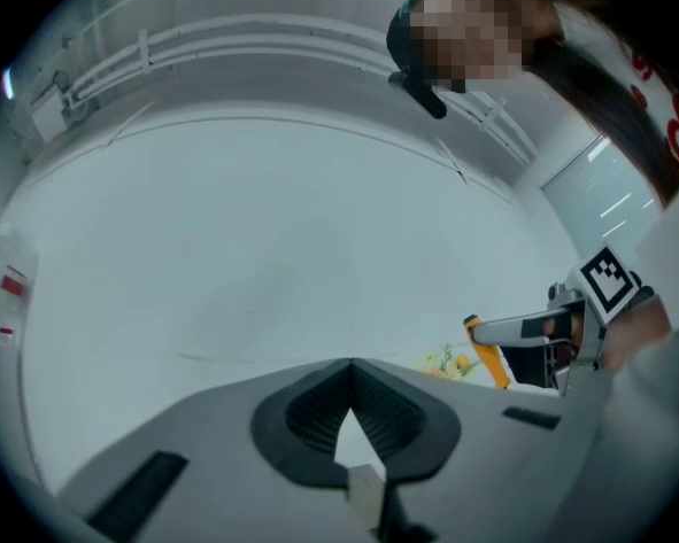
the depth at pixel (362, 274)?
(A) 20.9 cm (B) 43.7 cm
(B)
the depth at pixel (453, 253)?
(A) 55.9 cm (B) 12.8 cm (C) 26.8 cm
(A)
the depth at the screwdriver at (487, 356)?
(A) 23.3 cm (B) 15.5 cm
(B)
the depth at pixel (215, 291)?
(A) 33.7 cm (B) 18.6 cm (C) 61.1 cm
(A)
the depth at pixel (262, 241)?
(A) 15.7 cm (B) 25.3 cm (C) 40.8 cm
(C)
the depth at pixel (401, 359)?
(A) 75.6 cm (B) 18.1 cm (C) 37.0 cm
(C)
